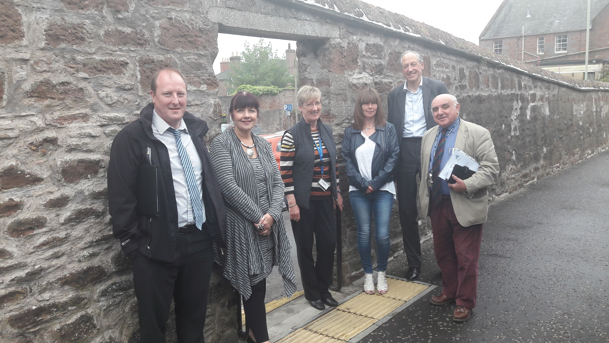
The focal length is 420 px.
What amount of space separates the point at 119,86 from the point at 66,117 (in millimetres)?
373

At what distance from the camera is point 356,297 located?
416 centimetres

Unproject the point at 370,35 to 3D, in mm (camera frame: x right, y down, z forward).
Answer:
(757, -1562, 4840)

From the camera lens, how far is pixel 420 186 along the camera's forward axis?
3.92 metres

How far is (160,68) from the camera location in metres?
2.86

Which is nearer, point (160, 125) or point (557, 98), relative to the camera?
point (160, 125)

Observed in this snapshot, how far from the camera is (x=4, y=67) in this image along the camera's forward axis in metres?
2.17

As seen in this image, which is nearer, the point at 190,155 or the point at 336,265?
the point at 190,155

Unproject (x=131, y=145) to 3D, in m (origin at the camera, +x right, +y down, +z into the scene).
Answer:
(-0.97, -0.15, 2.36)

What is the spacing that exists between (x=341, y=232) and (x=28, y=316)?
285 cm

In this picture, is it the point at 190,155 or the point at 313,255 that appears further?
the point at 313,255

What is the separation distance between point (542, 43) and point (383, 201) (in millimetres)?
43279

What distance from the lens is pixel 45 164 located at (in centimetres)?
231

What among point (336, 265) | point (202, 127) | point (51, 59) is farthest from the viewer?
point (336, 265)

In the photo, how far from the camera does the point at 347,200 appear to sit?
4.57 m

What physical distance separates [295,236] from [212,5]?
83.4 inches

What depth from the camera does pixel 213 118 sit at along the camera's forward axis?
3.16m

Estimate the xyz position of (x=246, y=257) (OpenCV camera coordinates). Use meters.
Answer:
(-0.41, 0.60, 2.95)

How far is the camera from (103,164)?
252 cm

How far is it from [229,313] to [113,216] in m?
1.35

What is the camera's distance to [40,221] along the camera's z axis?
2.28m

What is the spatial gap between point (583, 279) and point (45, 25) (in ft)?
16.1

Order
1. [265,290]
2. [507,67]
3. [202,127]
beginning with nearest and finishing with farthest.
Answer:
1. [202,127]
2. [265,290]
3. [507,67]
